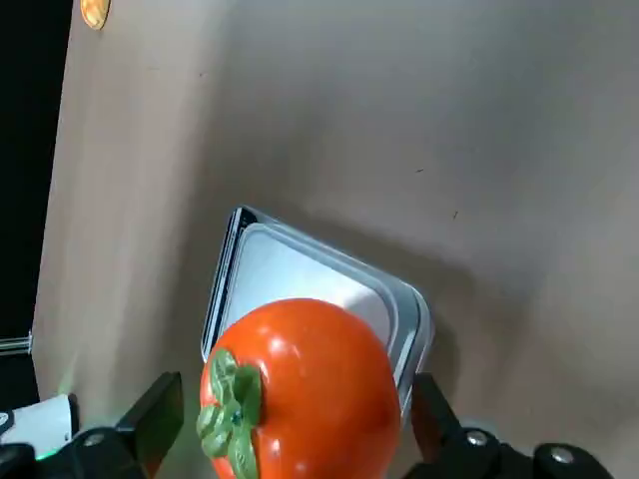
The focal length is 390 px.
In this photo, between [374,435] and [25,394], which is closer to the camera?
[374,435]

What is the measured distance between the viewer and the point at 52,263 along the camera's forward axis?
103.3 centimetres

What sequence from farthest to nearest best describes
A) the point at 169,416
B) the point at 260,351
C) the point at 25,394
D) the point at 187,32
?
1. the point at 25,394
2. the point at 187,32
3. the point at 260,351
4. the point at 169,416

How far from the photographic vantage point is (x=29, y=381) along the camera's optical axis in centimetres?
115.4

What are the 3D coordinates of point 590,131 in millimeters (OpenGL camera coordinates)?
(111, 45, -158)

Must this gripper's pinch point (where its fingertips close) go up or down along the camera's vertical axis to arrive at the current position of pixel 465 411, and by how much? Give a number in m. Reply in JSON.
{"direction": "down", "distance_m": 0.029}

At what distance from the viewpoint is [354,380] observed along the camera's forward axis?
0.143 m

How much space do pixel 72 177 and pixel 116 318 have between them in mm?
502

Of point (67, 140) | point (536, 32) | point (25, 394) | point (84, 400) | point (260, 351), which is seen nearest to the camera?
point (260, 351)

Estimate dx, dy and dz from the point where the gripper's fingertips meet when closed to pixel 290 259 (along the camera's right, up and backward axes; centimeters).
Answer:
(-1.0, 4.3, -8.0)

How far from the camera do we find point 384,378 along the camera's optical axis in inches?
5.98

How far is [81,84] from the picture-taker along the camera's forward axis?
2.975 ft

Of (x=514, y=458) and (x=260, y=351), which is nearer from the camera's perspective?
(x=514, y=458)

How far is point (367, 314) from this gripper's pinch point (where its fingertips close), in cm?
5.0

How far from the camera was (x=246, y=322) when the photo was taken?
166mm

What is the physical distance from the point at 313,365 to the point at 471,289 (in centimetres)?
9.4

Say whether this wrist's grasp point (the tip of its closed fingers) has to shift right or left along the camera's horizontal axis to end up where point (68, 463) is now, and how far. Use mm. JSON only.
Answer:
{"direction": "left", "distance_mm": 51}

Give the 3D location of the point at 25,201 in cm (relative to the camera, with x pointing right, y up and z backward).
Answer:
(-87.2, 11.9, -113.2)

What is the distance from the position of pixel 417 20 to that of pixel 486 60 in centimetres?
5.7

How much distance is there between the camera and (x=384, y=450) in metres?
0.148

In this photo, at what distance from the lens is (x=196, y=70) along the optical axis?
442mm

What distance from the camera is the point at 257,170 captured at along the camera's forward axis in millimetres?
338

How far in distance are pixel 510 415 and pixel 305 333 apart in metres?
0.104

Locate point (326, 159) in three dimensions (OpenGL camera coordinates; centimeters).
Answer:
(0.4, 5.8, -27.3)

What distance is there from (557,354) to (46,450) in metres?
0.847

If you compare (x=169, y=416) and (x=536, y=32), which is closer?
(x=169, y=416)

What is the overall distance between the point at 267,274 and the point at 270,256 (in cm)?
1.2
